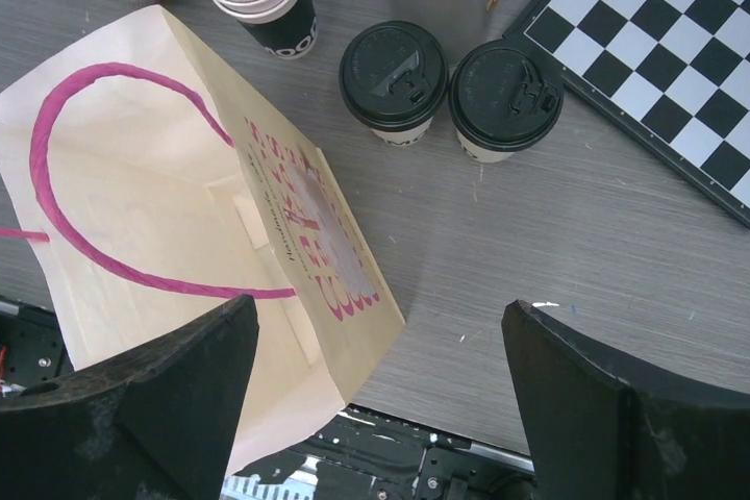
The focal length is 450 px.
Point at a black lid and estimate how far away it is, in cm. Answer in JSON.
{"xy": [392, 70], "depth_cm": 36.0}
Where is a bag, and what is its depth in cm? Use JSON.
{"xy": [186, 205], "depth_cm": 38.3}
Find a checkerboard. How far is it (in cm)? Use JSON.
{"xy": [704, 72], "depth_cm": 43.0}
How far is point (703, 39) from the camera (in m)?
0.431
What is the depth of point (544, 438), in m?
0.112
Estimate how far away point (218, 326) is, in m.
0.117
